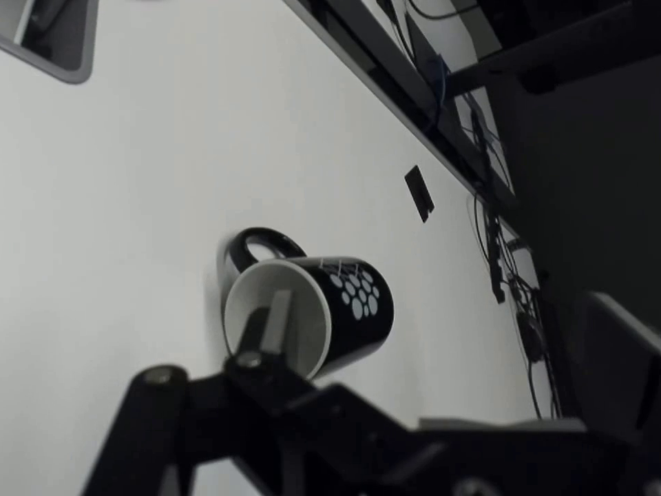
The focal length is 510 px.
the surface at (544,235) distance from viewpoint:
53.2 inches
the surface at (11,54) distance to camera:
10.2 inches
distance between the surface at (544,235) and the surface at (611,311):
51.5 inches
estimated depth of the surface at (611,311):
5.6 inches
